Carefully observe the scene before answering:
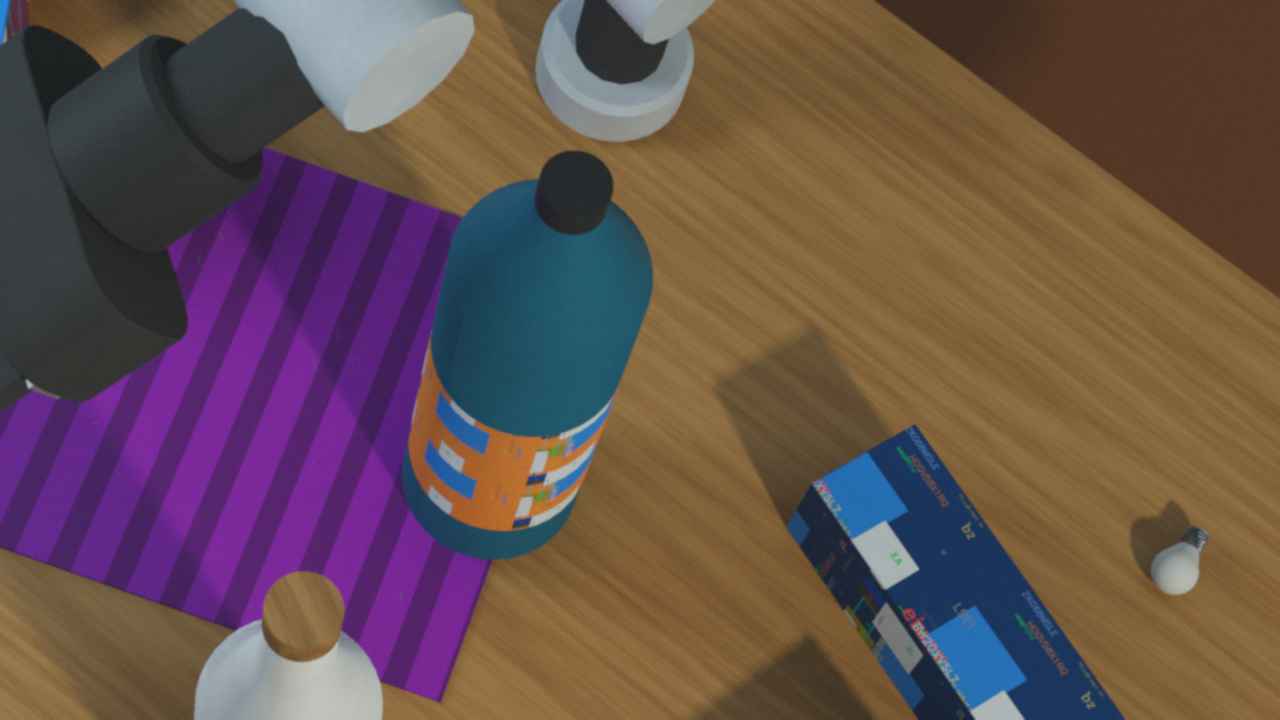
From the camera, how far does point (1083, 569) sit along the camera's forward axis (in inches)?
56.72

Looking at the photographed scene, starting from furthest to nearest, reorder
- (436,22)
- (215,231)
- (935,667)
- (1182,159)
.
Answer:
(1182,159)
(215,231)
(935,667)
(436,22)

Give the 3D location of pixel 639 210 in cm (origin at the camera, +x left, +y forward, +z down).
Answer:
(0.0, 148.6, -7.8)

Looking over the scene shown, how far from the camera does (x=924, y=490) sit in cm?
137.7

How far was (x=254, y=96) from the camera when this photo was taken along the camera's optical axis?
103.2cm

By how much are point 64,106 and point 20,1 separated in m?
0.29

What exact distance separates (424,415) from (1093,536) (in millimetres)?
368

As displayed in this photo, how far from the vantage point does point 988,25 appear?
2.44 metres

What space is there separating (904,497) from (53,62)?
488 mm

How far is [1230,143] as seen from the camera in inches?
95.80

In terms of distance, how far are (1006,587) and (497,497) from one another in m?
0.25

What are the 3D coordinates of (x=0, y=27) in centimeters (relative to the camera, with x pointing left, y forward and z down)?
(28.9, 128.1, -15.0)

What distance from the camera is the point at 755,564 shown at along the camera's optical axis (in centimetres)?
141.3

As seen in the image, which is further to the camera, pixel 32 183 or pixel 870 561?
pixel 870 561

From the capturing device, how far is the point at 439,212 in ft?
4.80

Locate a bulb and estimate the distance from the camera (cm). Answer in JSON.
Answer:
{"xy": [1180, 563], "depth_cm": 142.4}

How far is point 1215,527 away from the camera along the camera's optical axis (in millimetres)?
1462

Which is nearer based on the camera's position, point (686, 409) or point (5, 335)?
point (5, 335)
